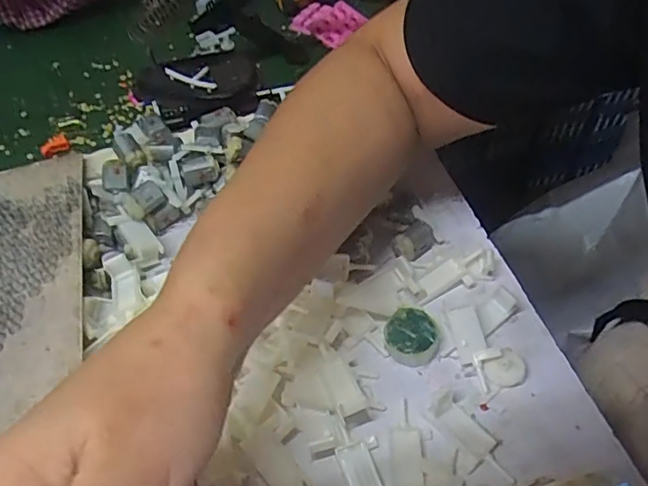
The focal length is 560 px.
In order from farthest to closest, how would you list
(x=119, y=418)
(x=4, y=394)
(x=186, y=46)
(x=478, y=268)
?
(x=186, y=46) → (x=478, y=268) → (x=4, y=394) → (x=119, y=418)

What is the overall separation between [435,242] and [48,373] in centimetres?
25.7

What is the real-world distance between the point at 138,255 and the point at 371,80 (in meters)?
0.202

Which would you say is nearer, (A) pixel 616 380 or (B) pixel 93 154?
(A) pixel 616 380

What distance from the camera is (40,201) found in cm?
40.1

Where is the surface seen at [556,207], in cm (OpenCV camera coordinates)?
(32.3, -4.9, 77.8)

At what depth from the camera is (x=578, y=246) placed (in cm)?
78.4

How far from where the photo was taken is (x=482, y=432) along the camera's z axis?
0.315 metres

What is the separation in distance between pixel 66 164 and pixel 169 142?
8.5 cm

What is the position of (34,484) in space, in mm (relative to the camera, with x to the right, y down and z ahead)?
(-84, 70, 163)

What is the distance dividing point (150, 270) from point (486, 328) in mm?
237

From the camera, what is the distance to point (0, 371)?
311mm

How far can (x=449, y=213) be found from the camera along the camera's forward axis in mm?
421

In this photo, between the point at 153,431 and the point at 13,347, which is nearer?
the point at 153,431

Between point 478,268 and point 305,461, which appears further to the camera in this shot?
point 478,268

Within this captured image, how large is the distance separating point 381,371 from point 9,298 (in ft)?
0.769

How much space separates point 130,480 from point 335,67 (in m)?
0.242

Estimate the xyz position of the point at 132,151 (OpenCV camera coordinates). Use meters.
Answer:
(-0.148, -0.071, 0.430)

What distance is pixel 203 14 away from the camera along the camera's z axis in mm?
620

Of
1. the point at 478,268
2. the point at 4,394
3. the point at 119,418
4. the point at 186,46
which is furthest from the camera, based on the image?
the point at 186,46

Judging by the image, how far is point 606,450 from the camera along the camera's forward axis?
0.307 meters

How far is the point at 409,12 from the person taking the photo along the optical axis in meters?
0.319

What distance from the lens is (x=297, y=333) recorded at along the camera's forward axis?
13.31 inches
